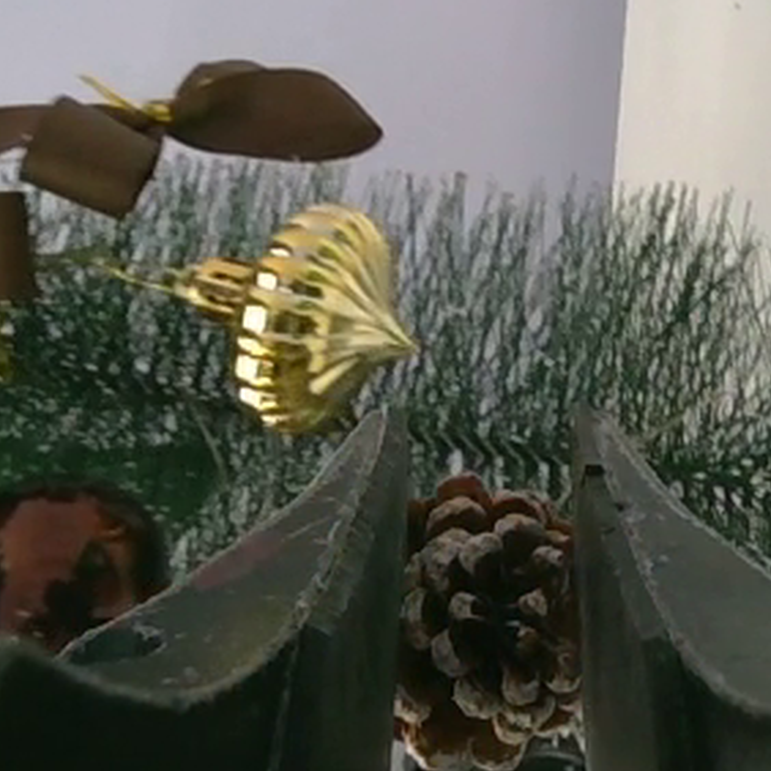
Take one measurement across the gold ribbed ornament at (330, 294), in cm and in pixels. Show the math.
Physical span: about 3.2 cm
Opposite edges: (232, 360), (391, 254)
Span in pixels = sqrt((391 - 232)^2 + (360 - 254)^2) = 191 px
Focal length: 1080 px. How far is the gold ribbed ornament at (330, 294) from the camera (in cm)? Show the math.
Distance = focal length * physical span / span in pixels = 1080 * 3.2 / 191 = 18.1 cm
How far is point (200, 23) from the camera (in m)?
0.69
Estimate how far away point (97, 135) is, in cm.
18.8
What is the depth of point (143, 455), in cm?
22.5
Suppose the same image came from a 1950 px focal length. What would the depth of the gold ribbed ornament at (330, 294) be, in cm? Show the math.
Distance = focal length * physical span / span in pixels = 1950 * 3.2 / 191 = 32.7 cm
